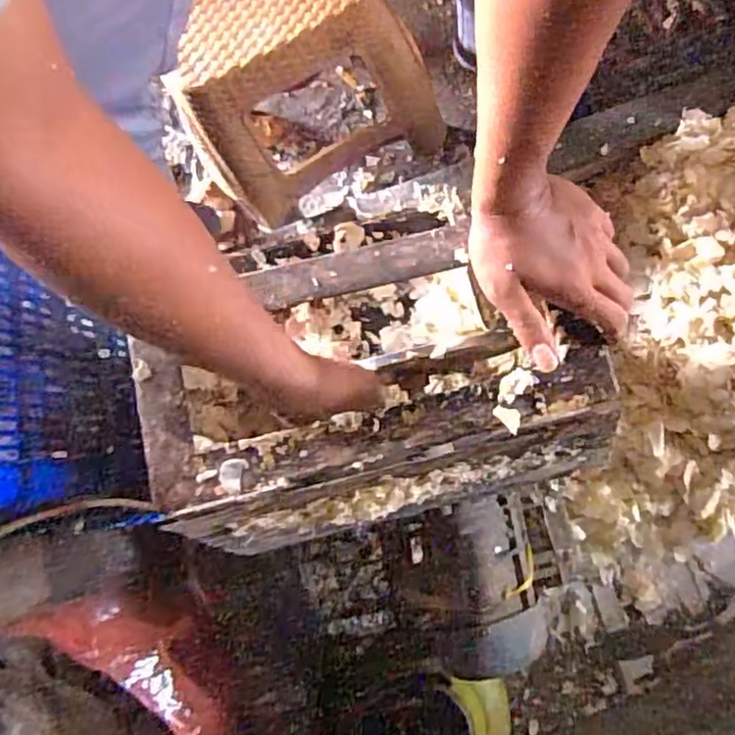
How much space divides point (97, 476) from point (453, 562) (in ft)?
1.582

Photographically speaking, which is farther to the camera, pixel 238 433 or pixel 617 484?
pixel 617 484

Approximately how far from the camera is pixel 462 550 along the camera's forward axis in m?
0.918

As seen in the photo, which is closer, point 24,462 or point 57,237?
point 57,237

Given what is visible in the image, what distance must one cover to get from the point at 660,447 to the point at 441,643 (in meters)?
0.480

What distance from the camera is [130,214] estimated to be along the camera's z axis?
38.7 centimetres

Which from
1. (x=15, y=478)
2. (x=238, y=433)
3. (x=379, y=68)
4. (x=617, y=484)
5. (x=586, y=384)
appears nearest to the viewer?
(x=586, y=384)

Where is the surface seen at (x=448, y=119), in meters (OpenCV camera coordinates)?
(0.173, -0.532, 1.348)

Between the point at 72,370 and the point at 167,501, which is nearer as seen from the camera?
the point at 167,501

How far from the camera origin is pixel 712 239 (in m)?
1.057

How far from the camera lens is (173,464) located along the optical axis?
1.737ft

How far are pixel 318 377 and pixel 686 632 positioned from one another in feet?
3.216

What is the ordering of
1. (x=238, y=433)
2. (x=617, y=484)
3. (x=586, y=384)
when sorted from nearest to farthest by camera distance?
(x=586, y=384) < (x=238, y=433) < (x=617, y=484)

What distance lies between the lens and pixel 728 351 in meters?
1.060

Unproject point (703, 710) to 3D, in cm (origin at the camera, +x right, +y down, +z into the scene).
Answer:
(57.7, 57.7, 114.5)

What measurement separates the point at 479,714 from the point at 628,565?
1.197ft

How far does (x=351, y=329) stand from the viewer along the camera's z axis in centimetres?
67.1

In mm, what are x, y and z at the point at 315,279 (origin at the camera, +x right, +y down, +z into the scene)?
(-37, -69, 516)

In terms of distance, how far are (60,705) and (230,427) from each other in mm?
703

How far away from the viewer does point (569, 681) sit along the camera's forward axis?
1.177 metres

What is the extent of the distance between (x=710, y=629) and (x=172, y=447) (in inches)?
40.96

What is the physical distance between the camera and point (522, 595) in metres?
0.923

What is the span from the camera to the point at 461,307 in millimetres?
632
